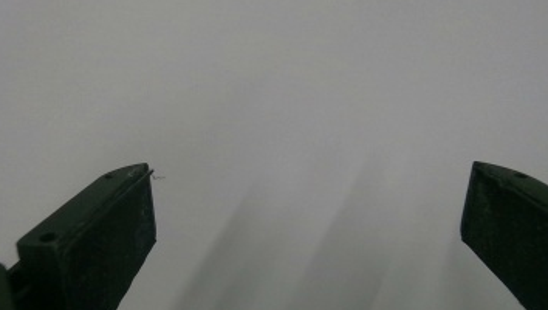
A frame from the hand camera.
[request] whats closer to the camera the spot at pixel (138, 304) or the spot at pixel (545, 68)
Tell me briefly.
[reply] the spot at pixel (138, 304)
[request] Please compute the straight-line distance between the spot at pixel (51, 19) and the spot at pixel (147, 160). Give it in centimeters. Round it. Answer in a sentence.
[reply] The distance is about 14 centimeters.
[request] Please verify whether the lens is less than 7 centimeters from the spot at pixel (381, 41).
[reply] nope
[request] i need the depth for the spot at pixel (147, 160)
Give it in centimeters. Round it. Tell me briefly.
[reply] Roughly 15 centimeters from the viewpoint.
